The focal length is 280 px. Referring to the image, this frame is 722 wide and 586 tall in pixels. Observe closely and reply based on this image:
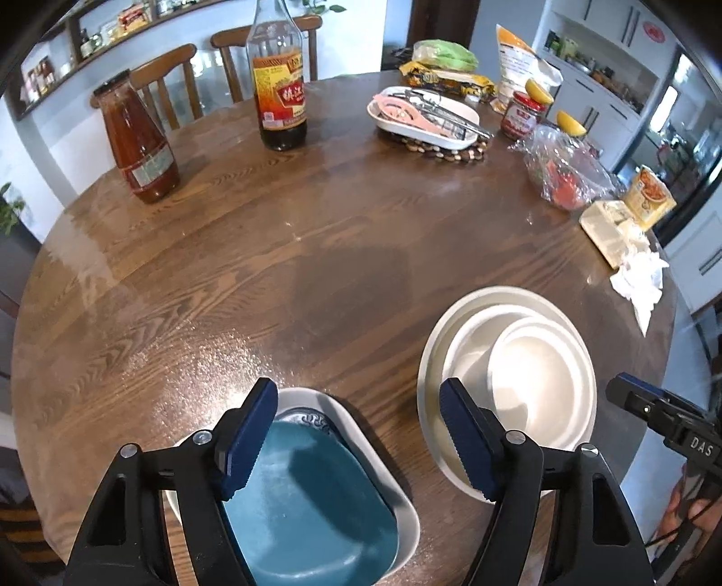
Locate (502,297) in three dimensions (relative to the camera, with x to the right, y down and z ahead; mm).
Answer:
(96, -7, 169)

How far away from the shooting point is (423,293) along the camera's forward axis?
9.14 inches

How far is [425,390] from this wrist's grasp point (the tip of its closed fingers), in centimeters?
3.7

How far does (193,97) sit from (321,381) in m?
1.13

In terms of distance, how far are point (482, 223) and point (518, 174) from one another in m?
0.16

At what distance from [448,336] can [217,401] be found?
0.561ft

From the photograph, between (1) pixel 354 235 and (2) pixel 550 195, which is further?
(2) pixel 550 195

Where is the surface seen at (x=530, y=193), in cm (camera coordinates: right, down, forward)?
(24.2, -16.1, 31.3)

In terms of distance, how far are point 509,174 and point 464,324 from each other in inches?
12.13

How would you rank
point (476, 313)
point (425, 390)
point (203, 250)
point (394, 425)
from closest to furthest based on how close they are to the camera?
point (425, 390), point (476, 313), point (394, 425), point (203, 250)

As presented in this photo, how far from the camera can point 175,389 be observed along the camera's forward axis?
0.18 metres

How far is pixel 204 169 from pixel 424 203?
0.943 feet

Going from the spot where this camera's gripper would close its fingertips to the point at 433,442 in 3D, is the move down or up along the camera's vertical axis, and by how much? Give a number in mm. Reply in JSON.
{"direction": "down", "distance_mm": 34}

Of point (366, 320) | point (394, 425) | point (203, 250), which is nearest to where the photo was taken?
point (394, 425)

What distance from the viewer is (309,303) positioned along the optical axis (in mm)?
223

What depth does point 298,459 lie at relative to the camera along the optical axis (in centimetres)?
15.4

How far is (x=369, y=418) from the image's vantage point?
18.7 centimetres

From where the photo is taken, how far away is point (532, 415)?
0.13 metres

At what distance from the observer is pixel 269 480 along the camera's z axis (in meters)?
0.15

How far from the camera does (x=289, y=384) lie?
194 mm

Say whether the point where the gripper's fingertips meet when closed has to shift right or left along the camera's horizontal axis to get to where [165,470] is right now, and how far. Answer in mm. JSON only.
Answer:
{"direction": "left", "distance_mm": 56}

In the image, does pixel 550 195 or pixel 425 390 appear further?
pixel 550 195

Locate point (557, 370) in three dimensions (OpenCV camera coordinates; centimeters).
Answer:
(12.5, 3.9, 14.0)

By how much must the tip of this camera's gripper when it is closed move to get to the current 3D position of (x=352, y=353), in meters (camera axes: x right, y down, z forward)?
(-0.004, -0.001, 0.077)

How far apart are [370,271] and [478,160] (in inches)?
10.32

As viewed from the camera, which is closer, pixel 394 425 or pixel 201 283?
pixel 394 425

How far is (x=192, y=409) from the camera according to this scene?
0.18 m
